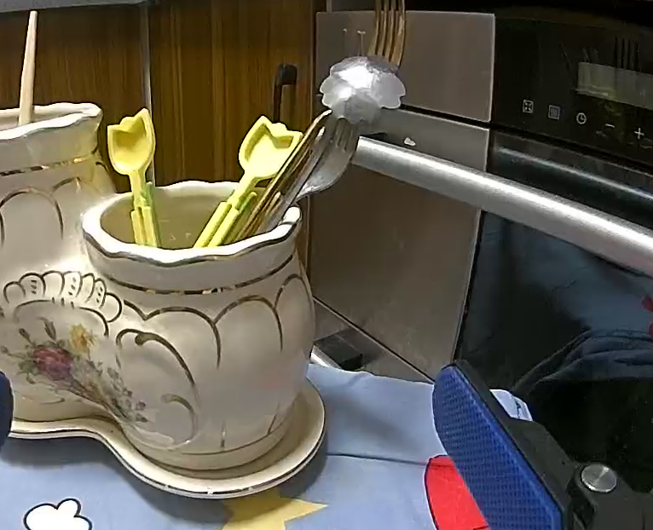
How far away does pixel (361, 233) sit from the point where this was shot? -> 46.9 cm
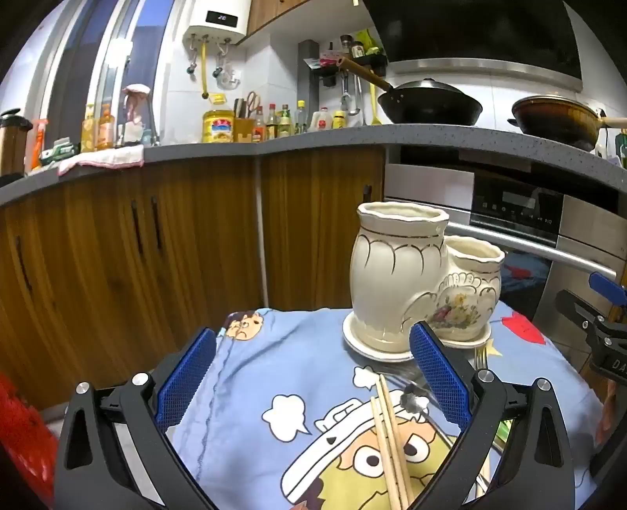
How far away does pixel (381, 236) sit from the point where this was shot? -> 18.6 cm
